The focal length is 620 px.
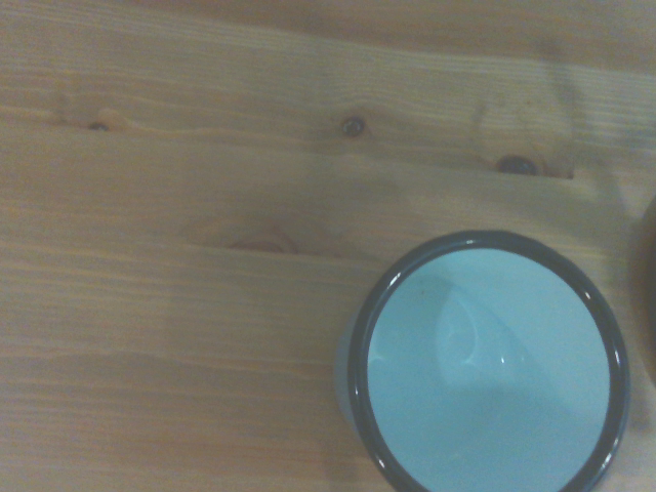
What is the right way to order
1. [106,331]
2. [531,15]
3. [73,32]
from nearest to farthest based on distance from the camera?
[106,331] < [73,32] < [531,15]

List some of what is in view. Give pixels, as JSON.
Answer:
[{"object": "mug", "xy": [491, 363]}]

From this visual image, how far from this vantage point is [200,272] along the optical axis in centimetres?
26.8

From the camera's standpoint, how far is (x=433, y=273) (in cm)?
26.4

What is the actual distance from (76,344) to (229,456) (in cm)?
7.8

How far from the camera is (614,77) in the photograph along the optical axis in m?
0.306

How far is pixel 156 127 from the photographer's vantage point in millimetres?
276

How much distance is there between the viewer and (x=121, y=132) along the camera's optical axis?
0.900 ft

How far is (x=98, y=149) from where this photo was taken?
0.272 meters

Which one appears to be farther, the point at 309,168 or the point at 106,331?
the point at 309,168

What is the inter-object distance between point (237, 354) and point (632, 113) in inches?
8.68

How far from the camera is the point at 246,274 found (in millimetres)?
270

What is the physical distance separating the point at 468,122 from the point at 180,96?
0.437 feet

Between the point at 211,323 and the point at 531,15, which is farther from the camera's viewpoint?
the point at 531,15

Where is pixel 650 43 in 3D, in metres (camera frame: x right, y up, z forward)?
(0.160, 0.101, 0.312)

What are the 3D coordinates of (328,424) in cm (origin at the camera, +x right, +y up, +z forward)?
(0.0, -7.5, 26.2)

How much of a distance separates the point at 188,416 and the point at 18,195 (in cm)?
11.8

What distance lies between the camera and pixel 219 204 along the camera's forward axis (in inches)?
10.78
